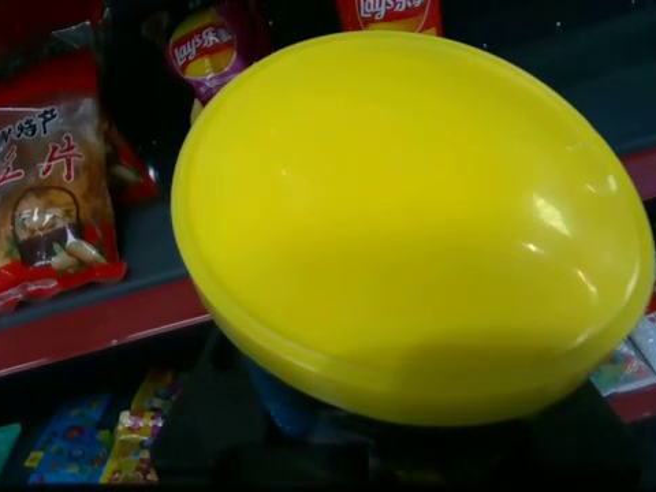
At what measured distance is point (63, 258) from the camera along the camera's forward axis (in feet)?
1.320

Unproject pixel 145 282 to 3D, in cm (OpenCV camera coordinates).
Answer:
(-15.5, 3.1, 38.3)

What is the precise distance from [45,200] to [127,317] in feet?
0.455

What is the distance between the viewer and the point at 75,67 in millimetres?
483

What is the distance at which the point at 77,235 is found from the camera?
0.404 meters

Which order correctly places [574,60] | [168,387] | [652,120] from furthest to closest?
[168,387] > [574,60] > [652,120]

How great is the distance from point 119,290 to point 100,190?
121 millimetres

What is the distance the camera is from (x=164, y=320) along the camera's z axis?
38.2 cm

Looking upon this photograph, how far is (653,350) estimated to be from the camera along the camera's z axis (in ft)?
2.068

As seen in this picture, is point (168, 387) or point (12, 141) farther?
point (168, 387)

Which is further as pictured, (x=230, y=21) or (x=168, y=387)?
(x=168, y=387)

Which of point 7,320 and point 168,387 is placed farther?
point 168,387

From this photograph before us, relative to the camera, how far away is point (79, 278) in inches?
15.82

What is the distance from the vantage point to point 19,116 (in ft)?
1.501

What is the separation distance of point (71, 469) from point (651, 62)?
1039mm

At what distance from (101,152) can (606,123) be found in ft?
1.617

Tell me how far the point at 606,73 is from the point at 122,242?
54.0 centimetres

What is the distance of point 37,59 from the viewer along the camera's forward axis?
1.620ft

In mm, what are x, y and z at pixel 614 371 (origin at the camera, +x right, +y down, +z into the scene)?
(416, 181, 626)

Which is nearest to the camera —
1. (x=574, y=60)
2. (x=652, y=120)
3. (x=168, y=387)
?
(x=652, y=120)

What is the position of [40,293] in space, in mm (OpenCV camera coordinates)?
(-258, 43, 402)

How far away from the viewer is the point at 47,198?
41.4 centimetres

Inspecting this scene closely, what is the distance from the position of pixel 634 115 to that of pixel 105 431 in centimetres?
92.1
